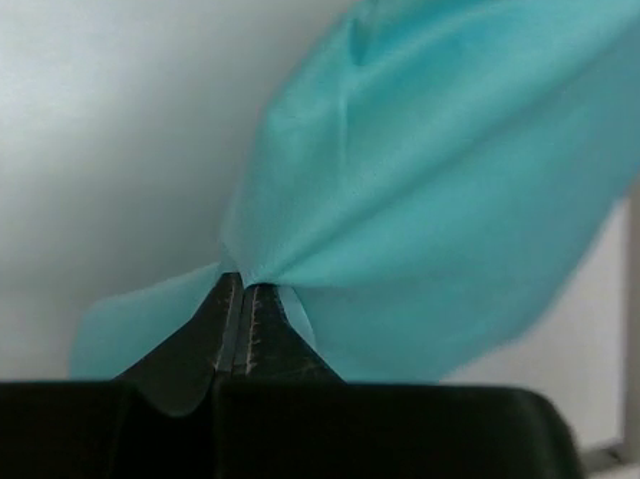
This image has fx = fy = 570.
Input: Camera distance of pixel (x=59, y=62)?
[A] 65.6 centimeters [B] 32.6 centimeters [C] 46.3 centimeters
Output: [B] 32.6 centimeters
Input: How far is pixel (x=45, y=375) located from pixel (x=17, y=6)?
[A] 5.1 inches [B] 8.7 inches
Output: [B] 8.7 inches
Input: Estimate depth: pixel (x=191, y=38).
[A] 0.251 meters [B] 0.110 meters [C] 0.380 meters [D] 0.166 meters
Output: [C] 0.380 meters
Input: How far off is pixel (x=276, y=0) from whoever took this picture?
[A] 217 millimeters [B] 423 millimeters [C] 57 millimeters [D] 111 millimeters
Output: [B] 423 millimeters
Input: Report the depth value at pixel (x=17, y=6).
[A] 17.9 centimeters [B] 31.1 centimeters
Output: [B] 31.1 centimeters
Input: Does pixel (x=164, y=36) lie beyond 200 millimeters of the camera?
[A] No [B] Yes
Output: [B] Yes
